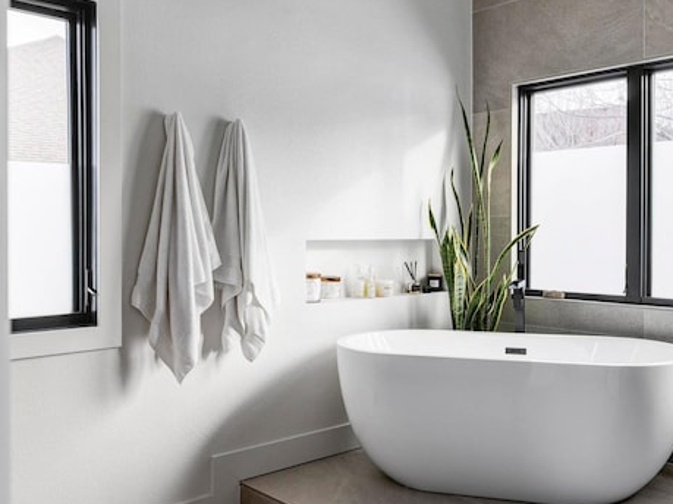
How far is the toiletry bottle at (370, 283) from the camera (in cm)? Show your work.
Opposite edges: (369, 264), (369, 298)
Physical span ≈ 17.6 cm
Span in the image = 298 - 264 = 34 px
Focal length ≈ 690 px
Depth = focal length * physical span / span in the image = 690 * 17.6 / 34 = 357.2 cm
